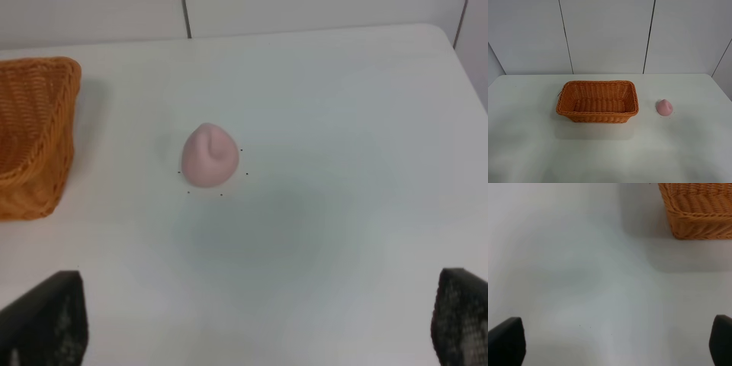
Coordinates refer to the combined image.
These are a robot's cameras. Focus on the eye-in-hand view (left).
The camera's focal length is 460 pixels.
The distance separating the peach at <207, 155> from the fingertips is 36.6 cm.
